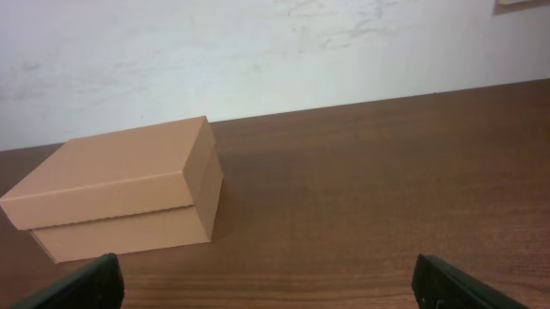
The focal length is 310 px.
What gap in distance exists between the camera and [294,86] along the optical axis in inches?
23.78

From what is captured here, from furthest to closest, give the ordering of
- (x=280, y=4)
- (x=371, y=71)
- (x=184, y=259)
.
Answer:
(x=371, y=71) → (x=280, y=4) → (x=184, y=259)

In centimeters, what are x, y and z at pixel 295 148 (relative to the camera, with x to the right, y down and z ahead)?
(3.3, -1.0, 49.9)

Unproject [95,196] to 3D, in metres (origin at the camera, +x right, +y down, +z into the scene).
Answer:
(-0.178, 0.042, 0.299)

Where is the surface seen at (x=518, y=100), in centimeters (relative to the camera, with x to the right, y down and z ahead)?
(41.1, -9.1, 51.7)

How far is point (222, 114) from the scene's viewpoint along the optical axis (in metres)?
0.64

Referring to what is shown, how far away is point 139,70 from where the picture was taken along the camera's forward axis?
0.61 m

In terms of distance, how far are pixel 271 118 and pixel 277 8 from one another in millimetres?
199

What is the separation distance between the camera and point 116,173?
1.005 ft

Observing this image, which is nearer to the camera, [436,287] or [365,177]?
[436,287]

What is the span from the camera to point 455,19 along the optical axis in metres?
0.53

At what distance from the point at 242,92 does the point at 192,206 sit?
0.35 m

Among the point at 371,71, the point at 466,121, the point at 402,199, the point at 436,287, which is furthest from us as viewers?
the point at 371,71

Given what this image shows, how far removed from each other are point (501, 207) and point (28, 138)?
908 millimetres

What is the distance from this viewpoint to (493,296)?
67mm

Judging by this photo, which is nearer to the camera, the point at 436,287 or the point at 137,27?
the point at 436,287

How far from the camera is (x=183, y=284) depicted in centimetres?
30.2

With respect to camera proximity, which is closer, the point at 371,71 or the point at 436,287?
the point at 436,287

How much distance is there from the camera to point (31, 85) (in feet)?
2.08

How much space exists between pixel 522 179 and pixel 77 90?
2.540 feet

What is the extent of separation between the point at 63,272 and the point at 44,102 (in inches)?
18.80

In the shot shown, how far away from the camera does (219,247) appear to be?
1.107 ft

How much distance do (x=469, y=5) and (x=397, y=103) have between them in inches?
7.54
